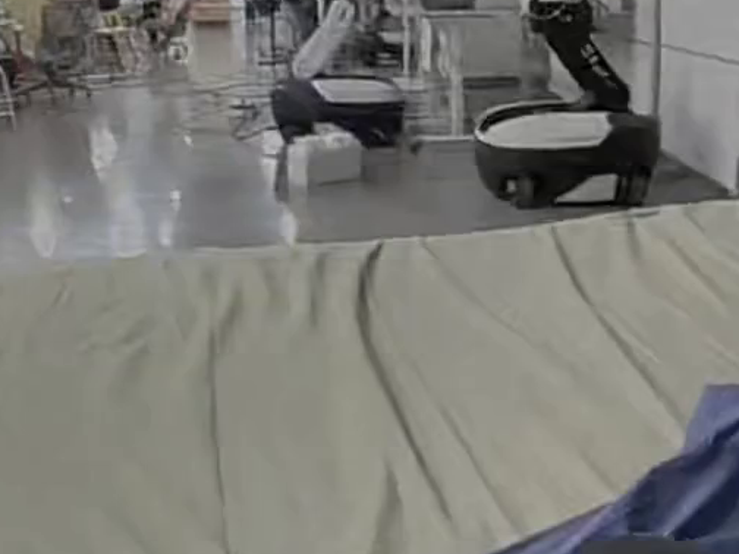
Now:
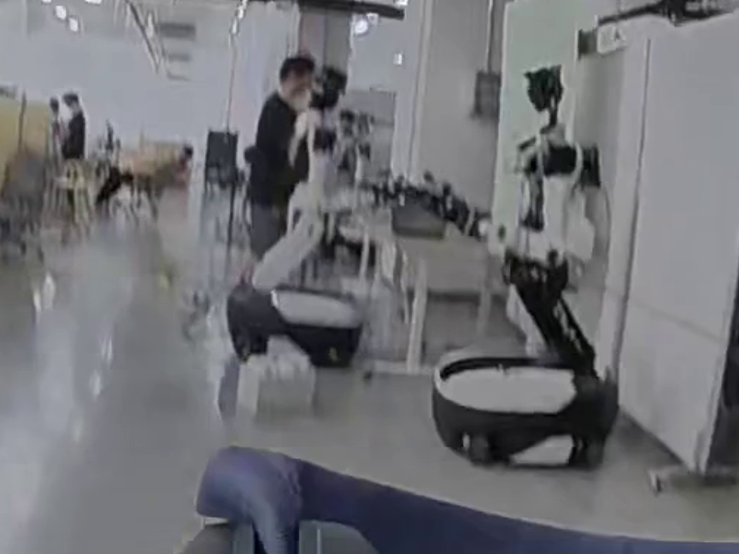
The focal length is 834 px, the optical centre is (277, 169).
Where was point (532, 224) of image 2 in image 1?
out of view
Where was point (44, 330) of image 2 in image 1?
[105, 164]
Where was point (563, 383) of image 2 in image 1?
[600, 121]
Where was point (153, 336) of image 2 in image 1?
[205, 145]
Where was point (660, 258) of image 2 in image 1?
[685, 3]
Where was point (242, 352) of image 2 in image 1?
[289, 138]
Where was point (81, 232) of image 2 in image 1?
[128, 73]
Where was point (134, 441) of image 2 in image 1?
[191, 229]
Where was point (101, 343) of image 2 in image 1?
[154, 158]
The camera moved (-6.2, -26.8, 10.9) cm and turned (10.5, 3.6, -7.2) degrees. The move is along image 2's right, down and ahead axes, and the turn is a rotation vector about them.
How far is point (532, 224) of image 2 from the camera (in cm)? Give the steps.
In image 1: out of view, so can't triangulate
Depth: about 298.7 cm
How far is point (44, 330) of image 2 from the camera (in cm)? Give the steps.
In image 1: (105, 164)
Lens distortion: too large to triangulate
Depth: about 447.6 cm
